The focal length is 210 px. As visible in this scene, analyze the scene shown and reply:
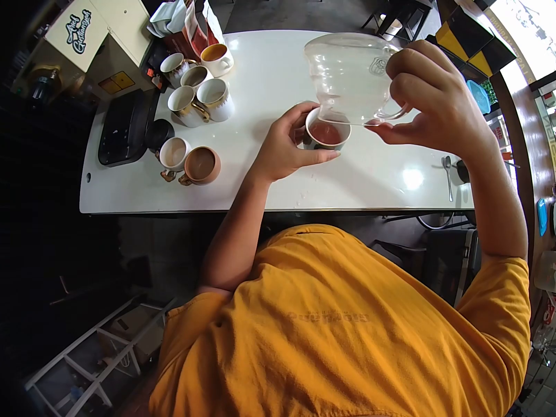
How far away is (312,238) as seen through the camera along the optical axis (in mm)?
375

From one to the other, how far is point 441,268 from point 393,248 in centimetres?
44.4

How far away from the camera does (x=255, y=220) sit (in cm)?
34.7

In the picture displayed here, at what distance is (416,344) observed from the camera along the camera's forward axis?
0.451 ft

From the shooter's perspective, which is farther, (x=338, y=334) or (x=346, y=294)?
(x=346, y=294)

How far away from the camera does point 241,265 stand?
1.160 ft

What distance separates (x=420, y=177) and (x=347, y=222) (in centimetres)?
86.9

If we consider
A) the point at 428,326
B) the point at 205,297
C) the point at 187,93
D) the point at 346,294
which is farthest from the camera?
the point at 187,93

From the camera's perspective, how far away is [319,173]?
1.627 feet

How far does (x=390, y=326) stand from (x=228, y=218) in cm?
27.1

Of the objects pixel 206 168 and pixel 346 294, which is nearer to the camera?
pixel 346 294

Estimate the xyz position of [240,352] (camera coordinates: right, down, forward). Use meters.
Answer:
(-0.037, 0.125, 0.156)

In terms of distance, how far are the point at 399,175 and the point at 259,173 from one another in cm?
39.9

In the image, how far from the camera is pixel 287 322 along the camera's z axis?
0.614 ft

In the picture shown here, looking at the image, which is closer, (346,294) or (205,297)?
(346,294)

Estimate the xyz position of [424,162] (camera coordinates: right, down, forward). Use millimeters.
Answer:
(408, -136, 491)

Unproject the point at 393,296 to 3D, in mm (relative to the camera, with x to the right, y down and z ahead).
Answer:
(136, 106, 213)

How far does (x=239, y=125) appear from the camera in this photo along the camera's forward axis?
2.096 feet

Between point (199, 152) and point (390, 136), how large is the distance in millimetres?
421

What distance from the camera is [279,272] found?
0.288 m

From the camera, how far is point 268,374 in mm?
138

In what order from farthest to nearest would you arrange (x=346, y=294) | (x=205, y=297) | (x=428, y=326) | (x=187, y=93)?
(x=187, y=93) → (x=205, y=297) → (x=346, y=294) → (x=428, y=326)

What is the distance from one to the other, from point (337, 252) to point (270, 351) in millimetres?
202
